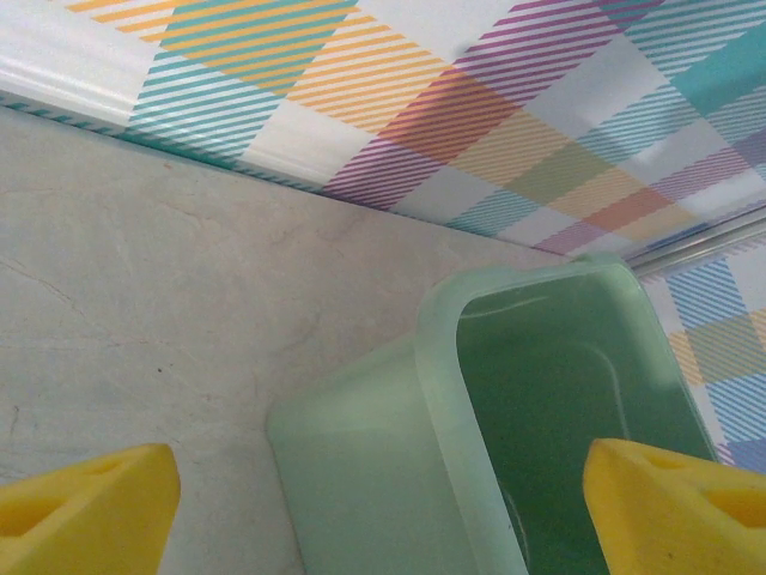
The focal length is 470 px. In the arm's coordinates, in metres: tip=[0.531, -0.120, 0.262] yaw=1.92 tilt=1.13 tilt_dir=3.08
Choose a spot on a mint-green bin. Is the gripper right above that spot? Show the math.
Mint-green bin: pixel (402, 425)
Where the gripper would land: (99, 525)
Offset right in the image ≈ 0.083 m
Offset up in the image ≈ 0.037 m
Image right, in the arm's axes = (cos(yaw), sin(yaw)) = (cos(1.92), sin(1.92)) = (-0.342, 0.940)
Image up, in the arm's axes = (-sin(yaw), cos(yaw)) = (-0.940, -0.342)
Move = offset right × image right + offset up × image up = 0.083 × (-0.342, 0.940) + 0.037 × (-0.940, -0.342) = (-0.063, 0.065) m
New position = tip + move = (0.531, -0.120) + (-0.063, 0.065) = (0.468, -0.055) m
Distance to move = √((-0.063)² + 0.065²) = 0.091 m
Lined up (within 0.02 m)? 0.091 ≥ 0.02, so no
